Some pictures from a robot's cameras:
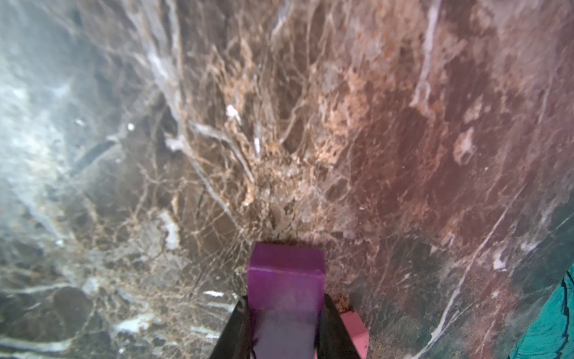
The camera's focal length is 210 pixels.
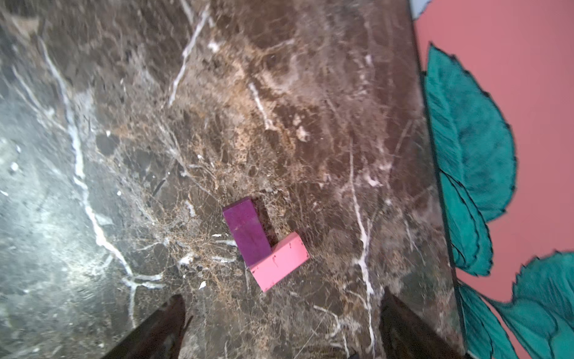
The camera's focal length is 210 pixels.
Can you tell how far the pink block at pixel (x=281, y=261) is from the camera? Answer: Approximately 21.6cm.
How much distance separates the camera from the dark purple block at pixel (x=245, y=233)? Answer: Approximately 20.0cm.
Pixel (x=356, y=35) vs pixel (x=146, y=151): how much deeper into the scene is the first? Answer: Approximately 5.6cm.
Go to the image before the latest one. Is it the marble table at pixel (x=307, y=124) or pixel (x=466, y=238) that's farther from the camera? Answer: Pixel (x=466, y=238).
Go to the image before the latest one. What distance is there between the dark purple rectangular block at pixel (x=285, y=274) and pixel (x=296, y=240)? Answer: Approximately 2.1cm.
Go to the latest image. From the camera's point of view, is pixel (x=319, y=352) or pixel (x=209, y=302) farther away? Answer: Pixel (x=319, y=352).
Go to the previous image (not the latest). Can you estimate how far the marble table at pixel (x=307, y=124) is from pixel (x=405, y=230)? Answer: Approximately 7.8cm.
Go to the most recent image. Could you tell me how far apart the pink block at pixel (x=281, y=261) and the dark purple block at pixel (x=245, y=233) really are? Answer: Approximately 4.9cm.
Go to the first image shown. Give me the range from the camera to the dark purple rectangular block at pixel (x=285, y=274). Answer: Approximately 7.4cm.
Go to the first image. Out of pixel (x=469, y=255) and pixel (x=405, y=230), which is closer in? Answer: Pixel (x=405, y=230).
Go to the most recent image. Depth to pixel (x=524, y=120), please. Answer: Approximately 23.1cm.
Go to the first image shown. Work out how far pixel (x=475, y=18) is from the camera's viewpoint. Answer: Approximately 7.8cm.
